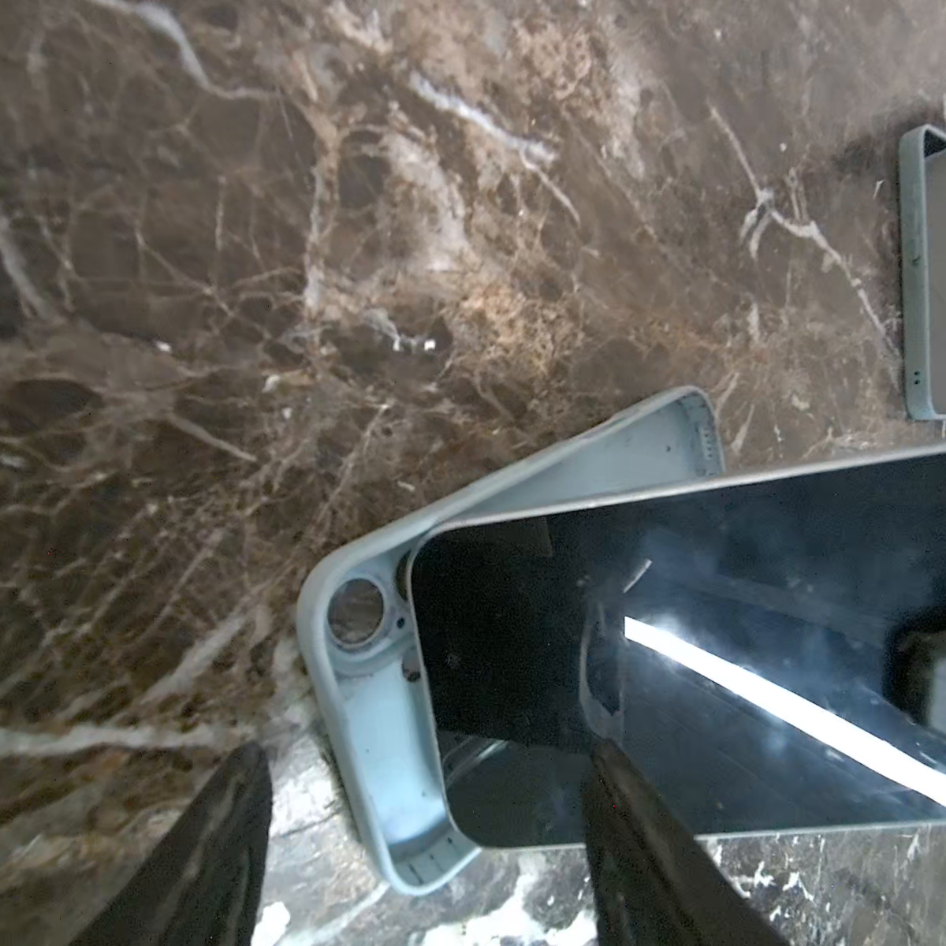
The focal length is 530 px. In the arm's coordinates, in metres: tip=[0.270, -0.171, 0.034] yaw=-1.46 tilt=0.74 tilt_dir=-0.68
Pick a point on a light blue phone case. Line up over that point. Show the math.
Light blue phone case: at (376, 738)
Going straight down, the gripper lands at: (354, 726)
Offset right in the picture ~ 0.006 m
Offset up in the picture ~ -0.005 m
Picture right, in the arm's axes = (cos(yaw), sin(yaw)) = (cos(-1.46), sin(-1.46)) = (0.111, -0.994)
Picture up, in the arm's axes = (-sin(yaw), cos(yaw)) = (0.994, 0.111)
Move = offset right * picture right + offset up * picture up = 0.006 * (0.111, -0.994) + (-0.005) * (0.994, 0.111) = (-0.004, -0.007) m
Target = tip + move = (0.270, -0.171) + (-0.004, -0.007) = (0.266, -0.178) m
Length of the move = sqrt((-0.004)**2 + (-0.007)**2) = 0.008 m
Lined up before the move (within 0.02 m)? 0.008 < 0.02, so yes
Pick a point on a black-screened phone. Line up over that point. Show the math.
Black-screened phone: at (737, 613)
Going straight down, the gripper lands at: (354, 726)
Offset right in the picture ~ 0.057 m
Offset up in the picture ~ 0.025 m
Picture right, in the arm's axes = (cos(yaw), sin(yaw)) = (cos(-1.46), sin(-1.46)) = (0.111, -0.994)
Picture up, in the arm's axes = (-sin(yaw), cos(yaw)) = (0.994, 0.111)
Move = offset right * picture right + offset up * picture up = 0.057 * (0.111, -0.994) + 0.025 * (0.994, 0.111) = (0.031, -0.054) m
Target = tip + move = (0.270, -0.171) + (0.031, -0.054) = (0.301, -0.225) m
Length of the move = sqrt(0.031**2 + (-0.054)**2) = 0.062 m
Lined up before the move (within 0.02 m)? 0.062 >= 0.02, so no
